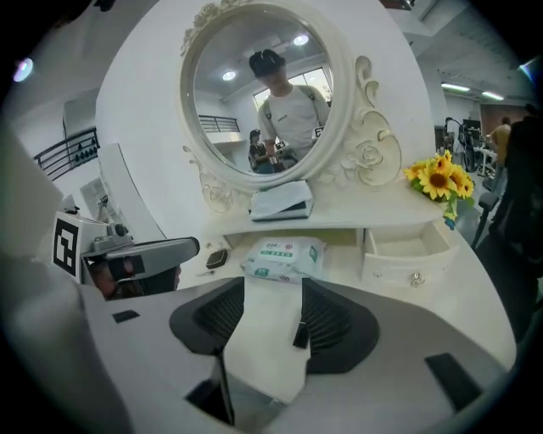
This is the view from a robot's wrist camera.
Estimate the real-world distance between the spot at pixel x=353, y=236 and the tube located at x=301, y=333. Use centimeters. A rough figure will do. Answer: They're about 26 cm apart.
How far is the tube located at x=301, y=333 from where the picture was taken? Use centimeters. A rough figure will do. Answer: Estimated at 16 cm.
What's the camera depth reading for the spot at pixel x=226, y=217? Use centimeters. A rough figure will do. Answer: It's roughly 48 cm from the lens.
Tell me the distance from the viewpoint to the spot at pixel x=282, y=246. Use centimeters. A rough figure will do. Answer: Maybe 30 cm.
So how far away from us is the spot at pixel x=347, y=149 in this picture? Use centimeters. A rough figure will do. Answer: Estimated at 25 cm.
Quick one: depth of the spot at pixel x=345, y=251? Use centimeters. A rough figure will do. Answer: I'd estimate 27 cm.
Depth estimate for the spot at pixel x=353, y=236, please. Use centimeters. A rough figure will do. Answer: I'd estimate 30 cm.
